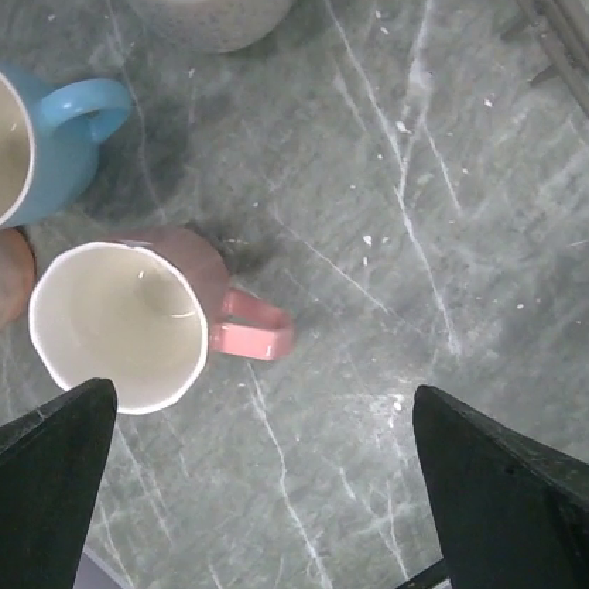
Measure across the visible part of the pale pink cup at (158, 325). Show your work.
Real size ≈ 7.6 cm
Opposite edges: (119, 234), (187, 390)
Size in pixels = sqrt((187 - 119)^2 + (390 - 234)^2) = 170 px
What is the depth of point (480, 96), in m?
0.308
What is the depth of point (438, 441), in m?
0.135
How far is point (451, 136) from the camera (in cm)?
31.6
